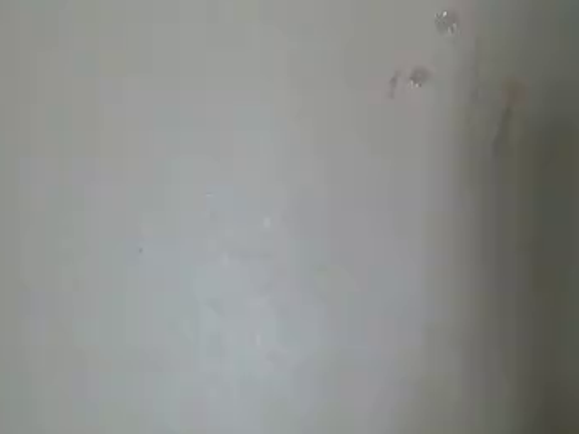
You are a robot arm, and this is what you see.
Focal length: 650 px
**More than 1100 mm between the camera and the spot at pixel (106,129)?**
no

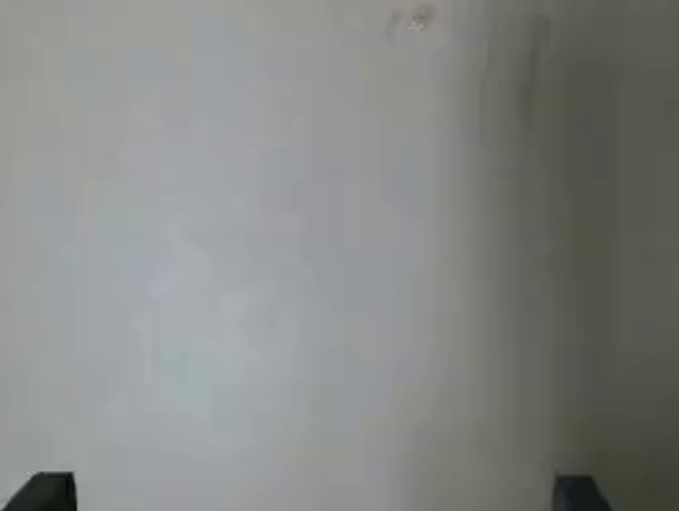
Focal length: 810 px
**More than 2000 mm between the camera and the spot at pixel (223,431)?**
no

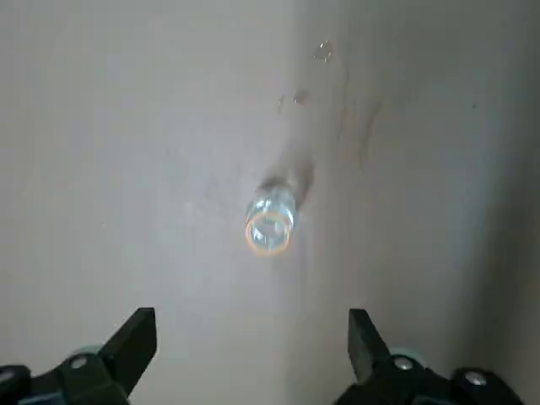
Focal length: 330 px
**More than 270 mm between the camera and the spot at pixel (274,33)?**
yes

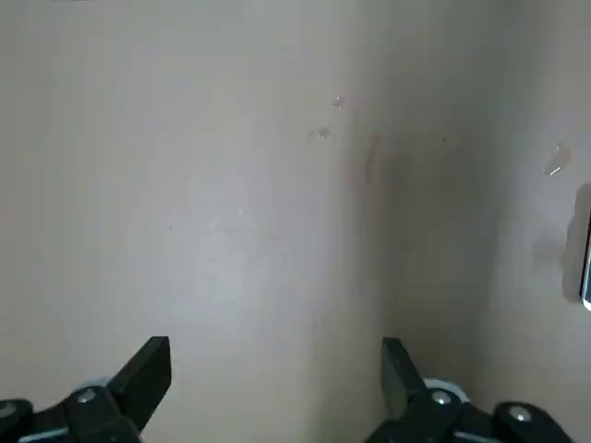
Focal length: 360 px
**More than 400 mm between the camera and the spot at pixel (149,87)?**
yes

